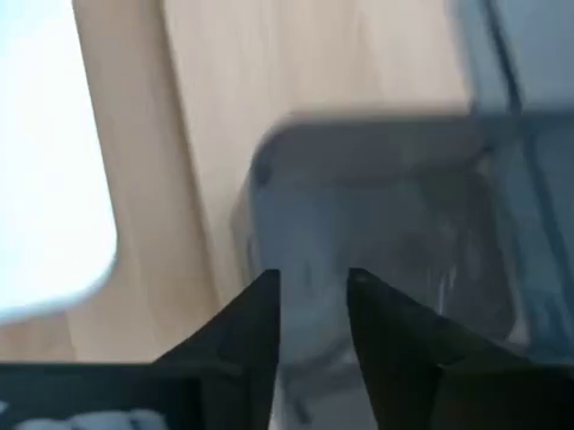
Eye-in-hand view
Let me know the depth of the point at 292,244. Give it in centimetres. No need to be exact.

That's 21 centimetres.

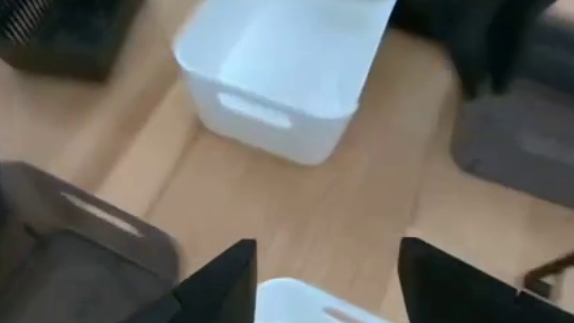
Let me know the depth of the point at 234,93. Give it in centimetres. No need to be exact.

That's 29 centimetres.

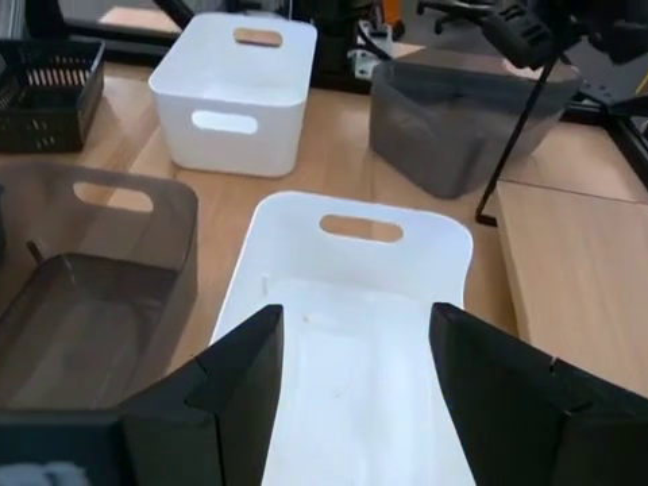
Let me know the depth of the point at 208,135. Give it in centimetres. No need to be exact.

That's 38 centimetres.

